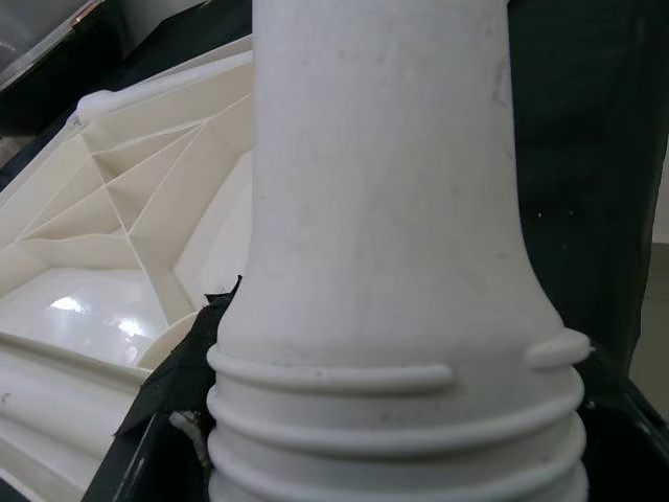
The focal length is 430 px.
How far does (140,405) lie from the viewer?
65 mm

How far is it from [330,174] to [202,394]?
0.038m

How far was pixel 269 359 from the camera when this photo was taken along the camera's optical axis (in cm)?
5.6

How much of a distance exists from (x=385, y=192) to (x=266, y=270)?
21mm

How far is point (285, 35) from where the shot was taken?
0.192 feet

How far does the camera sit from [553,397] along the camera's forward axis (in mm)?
56

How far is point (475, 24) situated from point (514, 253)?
1.24 inches

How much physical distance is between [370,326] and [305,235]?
0.049 ft

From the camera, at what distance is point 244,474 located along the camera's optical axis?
0.056 meters

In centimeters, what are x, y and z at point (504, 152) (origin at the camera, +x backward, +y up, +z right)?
(-5.9, 1.4, 2.3)

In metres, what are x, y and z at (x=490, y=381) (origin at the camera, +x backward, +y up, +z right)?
(-0.054, -0.017, 0.020)

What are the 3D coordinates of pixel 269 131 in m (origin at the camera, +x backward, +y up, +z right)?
(-0.061, 0.017, -0.010)

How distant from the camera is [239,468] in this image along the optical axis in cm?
5.7

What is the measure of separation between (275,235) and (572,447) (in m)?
0.051

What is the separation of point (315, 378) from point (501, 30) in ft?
0.171

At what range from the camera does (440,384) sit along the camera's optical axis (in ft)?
0.174

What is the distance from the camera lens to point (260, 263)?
0.063m

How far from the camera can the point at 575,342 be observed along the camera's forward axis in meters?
0.060
